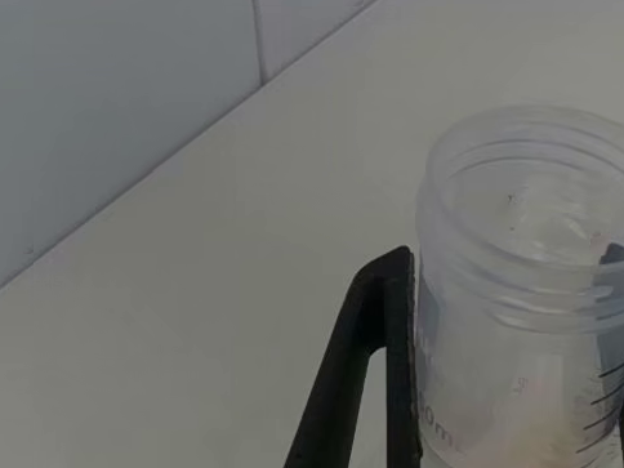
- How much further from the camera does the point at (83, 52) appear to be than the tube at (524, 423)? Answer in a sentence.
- Depth-wise, the point at (83, 52) exceeds the tube at (524, 423) by 278 millimeters.
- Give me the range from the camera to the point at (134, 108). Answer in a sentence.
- The point at (134, 108) sits 420 millimeters from the camera.
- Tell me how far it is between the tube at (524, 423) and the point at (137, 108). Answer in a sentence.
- The vector from the tube at (524, 423) to the point at (137, 108) has a length of 345 millimeters.
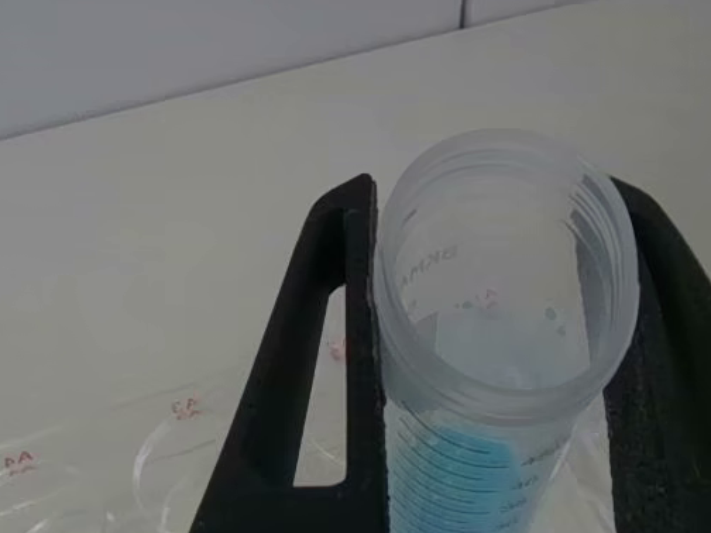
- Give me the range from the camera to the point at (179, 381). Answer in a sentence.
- The point at (179, 381) sits 302 millimeters from the camera.
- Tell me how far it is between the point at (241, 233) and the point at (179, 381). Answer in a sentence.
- The vector from the point at (241, 233) to the point at (179, 381) has a length of 66 millimeters.
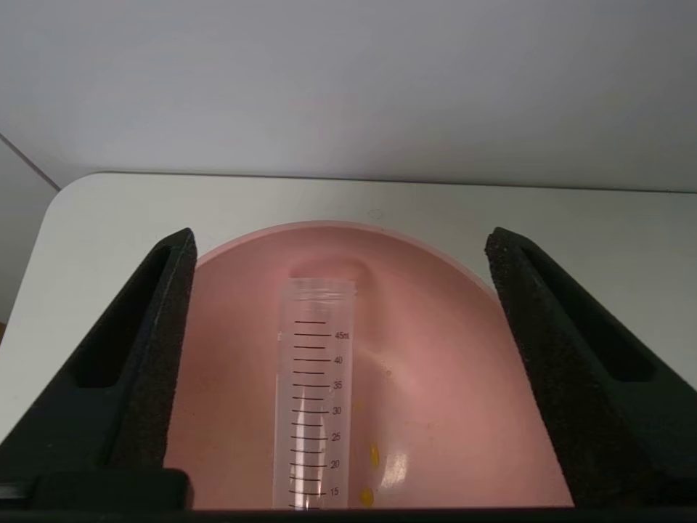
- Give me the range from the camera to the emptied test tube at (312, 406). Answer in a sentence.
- The emptied test tube at (312, 406) sits 174 millimeters from the camera.
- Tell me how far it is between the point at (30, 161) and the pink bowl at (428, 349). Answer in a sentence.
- The vector from the point at (30, 161) to the pink bowl at (428, 349) has a length of 249 millimeters.
